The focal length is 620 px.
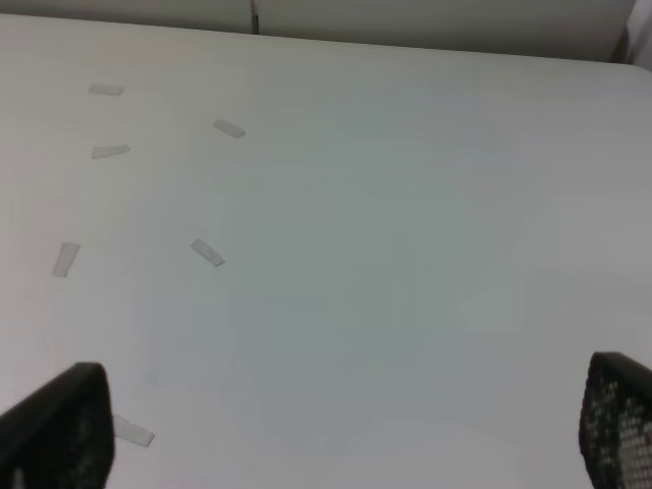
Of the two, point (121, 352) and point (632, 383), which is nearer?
point (632, 383)

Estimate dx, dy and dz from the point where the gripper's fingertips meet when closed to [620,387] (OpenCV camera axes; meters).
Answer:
(0.049, -0.005, -0.010)

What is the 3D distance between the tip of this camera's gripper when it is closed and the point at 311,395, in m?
0.276

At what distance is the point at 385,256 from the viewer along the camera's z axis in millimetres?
476

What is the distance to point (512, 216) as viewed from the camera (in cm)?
51.4

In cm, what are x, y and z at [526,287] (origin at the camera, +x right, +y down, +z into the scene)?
(14.6, 3.2, 46.1)

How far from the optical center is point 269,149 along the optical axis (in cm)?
55.6

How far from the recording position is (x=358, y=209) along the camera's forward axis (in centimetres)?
51.0

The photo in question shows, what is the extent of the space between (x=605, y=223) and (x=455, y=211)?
12.2cm

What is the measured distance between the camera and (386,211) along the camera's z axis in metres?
0.511

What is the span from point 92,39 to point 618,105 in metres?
0.545

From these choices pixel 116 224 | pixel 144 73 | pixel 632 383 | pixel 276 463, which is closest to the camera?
pixel 632 383

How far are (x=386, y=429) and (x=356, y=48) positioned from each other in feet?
1.448

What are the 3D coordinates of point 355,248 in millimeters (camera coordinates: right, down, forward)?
(21, 2, 480)

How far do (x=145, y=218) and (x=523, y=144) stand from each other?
0.346m

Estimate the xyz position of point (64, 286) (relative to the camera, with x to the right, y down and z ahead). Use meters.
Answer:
(-0.185, 0.029, 0.439)

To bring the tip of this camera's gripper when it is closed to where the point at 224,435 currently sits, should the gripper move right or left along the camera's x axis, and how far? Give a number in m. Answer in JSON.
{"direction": "left", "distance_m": 0.064}

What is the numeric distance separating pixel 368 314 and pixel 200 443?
0.142m

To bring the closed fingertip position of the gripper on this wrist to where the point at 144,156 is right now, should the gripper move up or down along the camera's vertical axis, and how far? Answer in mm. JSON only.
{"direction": "up", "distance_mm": 107}

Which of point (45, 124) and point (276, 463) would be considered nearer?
point (276, 463)

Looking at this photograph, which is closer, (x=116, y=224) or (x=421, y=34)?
(x=116, y=224)

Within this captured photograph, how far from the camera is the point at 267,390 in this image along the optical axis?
390 millimetres

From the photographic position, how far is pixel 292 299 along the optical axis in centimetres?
44.3

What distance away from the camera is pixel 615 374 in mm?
112

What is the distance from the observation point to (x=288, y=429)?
372 mm

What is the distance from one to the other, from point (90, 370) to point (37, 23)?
2.176ft

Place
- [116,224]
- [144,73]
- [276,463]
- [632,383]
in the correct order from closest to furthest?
[632,383] < [276,463] < [116,224] < [144,73]
